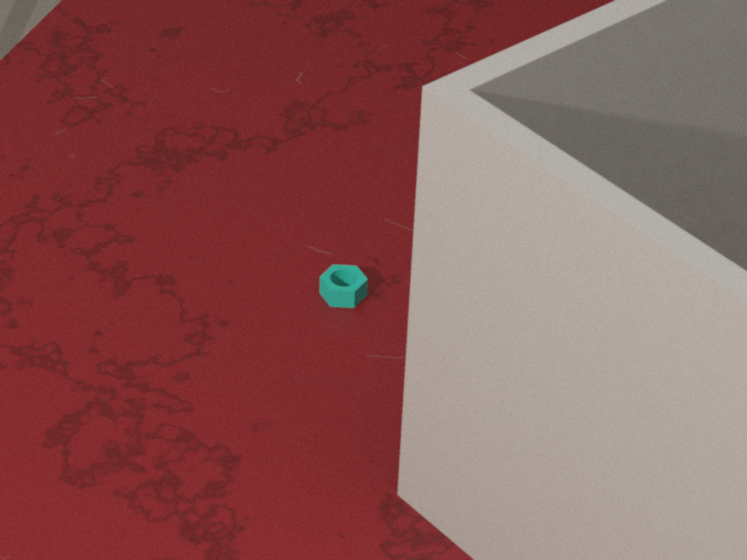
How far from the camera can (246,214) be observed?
0.844 metres

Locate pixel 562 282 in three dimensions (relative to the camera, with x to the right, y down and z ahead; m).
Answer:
(0.055, 0.001, 0.598)

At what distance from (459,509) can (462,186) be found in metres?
0.128

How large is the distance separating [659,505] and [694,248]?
88 millimetres

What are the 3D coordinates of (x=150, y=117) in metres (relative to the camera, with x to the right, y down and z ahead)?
(-0.097, -0.071, 0.896)

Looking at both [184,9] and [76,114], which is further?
[184,9]

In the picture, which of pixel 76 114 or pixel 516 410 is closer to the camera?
pixel 516 410

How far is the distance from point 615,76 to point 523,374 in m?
0.103

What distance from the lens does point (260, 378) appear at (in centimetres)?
76.5

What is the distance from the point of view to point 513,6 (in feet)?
3.215

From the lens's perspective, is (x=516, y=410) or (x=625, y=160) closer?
(x=516, y=410)

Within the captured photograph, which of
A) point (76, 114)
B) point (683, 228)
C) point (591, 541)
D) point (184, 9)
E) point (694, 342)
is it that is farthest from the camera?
point (184, 9)

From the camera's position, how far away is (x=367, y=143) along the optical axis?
887 mm

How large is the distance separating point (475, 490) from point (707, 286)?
0.515ft

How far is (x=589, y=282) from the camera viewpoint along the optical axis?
1.931ft

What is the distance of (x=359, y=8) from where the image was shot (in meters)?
0.973

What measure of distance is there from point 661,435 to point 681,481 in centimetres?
1.5

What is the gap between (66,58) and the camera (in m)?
0.930

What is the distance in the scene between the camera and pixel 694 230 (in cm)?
74.4

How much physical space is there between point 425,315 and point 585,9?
358 millimetres

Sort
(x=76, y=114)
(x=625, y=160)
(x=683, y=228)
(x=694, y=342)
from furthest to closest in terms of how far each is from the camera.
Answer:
(x=76, y=114) → (x=683, y=228) → (x=625, y=160) → (x=694, y=342)

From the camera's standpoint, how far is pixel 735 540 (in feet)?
1.911

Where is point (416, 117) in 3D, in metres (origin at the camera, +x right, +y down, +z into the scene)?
(0.019, -0.071, 0.903)
